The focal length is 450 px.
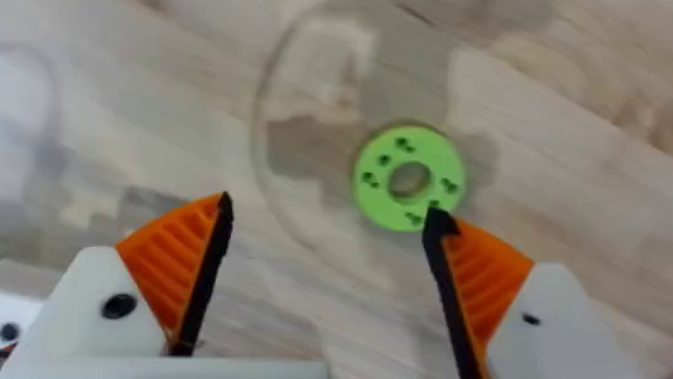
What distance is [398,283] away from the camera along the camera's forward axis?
1.370 feet

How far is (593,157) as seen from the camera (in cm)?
37.5

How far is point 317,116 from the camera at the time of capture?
1.218 ft

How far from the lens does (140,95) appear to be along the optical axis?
0.37m

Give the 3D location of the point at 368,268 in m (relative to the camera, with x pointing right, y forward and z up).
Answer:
(0.029, 0.414, -0.072)

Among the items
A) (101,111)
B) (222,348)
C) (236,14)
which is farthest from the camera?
(222,348)

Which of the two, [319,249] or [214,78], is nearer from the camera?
[214,78]

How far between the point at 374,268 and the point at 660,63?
276 millimetres

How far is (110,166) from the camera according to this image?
15.33 inches

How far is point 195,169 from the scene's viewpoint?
38.9cm

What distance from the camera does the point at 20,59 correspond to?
363 mm

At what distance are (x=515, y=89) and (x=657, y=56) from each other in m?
0.10

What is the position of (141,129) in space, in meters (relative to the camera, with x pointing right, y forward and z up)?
(-0.166, 0.378, 0.051)

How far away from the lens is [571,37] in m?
0.35

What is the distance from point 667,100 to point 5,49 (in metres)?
0.53

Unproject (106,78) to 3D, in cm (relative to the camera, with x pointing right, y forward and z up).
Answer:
(-18.9, 36.6, 9.2)

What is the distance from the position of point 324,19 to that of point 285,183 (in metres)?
0.14

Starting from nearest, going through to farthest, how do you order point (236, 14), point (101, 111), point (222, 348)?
point (236, 14) → point (101, 111) → point (222, 348)

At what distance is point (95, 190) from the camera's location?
0.40 metres

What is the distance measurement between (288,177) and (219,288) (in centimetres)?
13.1

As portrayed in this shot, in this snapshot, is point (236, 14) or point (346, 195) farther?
point (346, 195)

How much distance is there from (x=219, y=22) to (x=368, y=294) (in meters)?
0.27

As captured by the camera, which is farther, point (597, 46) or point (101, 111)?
point (101, 111)
